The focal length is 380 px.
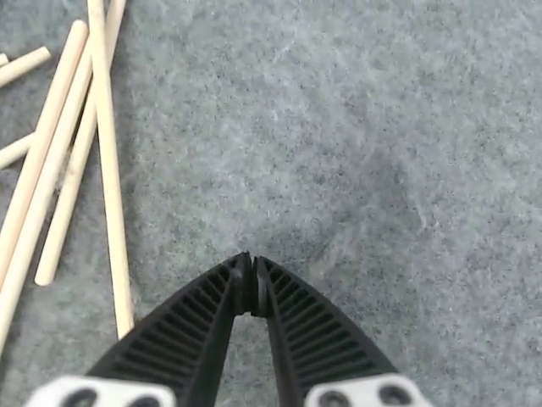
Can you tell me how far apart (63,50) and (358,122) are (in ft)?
0.423

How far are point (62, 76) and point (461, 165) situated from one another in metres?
0.183

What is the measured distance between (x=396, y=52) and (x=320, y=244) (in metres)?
0.106

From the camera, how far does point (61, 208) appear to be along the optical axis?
0.453 ft

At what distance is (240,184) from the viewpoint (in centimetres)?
16.4

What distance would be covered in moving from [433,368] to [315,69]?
146mm

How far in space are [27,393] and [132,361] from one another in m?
0.076

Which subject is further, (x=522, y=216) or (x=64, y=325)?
(x=522, y=216)

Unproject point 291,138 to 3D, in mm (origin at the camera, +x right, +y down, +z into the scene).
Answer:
(11, -27, 173)

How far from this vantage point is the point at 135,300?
0.474ft

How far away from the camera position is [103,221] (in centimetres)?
14.6

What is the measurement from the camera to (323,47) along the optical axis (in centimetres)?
18.4

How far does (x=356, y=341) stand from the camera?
3.60 inches

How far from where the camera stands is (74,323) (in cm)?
13.8

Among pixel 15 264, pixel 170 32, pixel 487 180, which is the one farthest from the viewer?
pixel 487 180

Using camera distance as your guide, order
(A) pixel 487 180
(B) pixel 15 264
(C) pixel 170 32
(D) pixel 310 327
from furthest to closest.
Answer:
(A) pixel 487 180 > (C) pixel 170 32 > (B) pixel 15 264 > (D) pixel 310 327

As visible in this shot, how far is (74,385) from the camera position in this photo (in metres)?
0.075

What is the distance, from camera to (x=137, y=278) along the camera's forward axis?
14.6 centimetres

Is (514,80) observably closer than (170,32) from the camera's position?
No

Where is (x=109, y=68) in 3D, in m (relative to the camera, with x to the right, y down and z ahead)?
(-0.061, -0.051, 0.151)

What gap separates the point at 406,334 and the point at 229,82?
0.446 ft

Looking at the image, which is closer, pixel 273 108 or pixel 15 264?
pixel 15 264

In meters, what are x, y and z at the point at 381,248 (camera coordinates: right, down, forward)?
(0.052, 0.022, 0.175)
